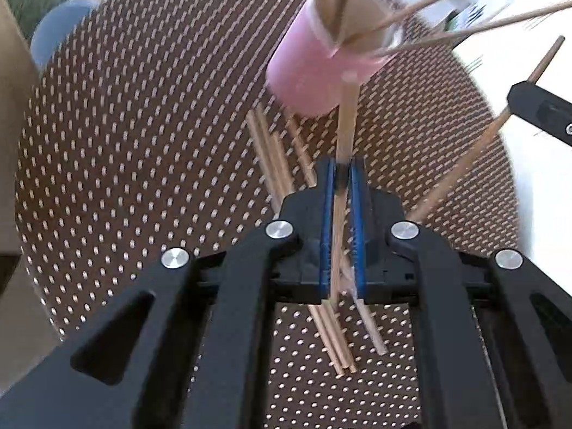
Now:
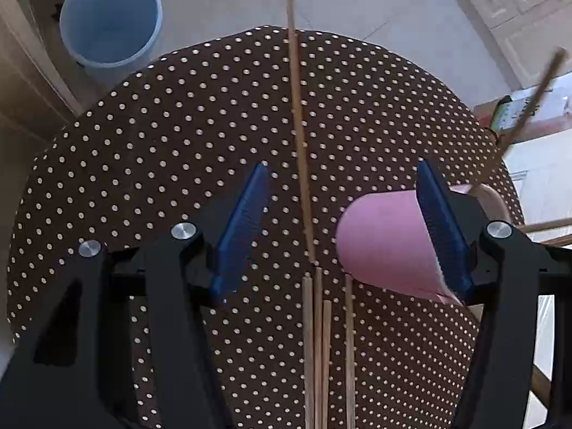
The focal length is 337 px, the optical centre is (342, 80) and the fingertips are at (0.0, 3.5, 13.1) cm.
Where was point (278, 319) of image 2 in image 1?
[235, 157]
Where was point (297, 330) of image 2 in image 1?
[254, 164]
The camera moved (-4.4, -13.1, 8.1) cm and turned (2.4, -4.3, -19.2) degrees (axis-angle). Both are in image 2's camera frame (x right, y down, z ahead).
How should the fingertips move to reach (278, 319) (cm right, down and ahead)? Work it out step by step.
Same point in image 1: (235, 157)
Lens distortion: too large to triangulate
Estimated depth ≈ 20.0 cm
Right of the camera ≈ -4.7 cm
Down from the camera ≈ 17.8 cm
From the fingertips = (right, down, depth) − fingertips = (-4.7, 17.8, 20.0) − (0.0, 3.5, 13.1) = (-4.7, 14.3, 6.9) cm
Would the fingertips close on that exact spot? no
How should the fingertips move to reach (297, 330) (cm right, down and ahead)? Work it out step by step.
Same point in image 1: (254, 164)
Lens distortion: too large to triangulate
Estimated depth ≈ 20.3 cm
Right of the camera ≈ -3.5 cm
Down from the camera ≈ 19.2 cm
From the fingertips = (right, down, depth) − fingertips = (-3.5, 19.2, 20.3) − (0.0, 3.5, 13.1) = (-3.5, 15.7, 7.2) cm
Would the fingertips close on that exact spot? no
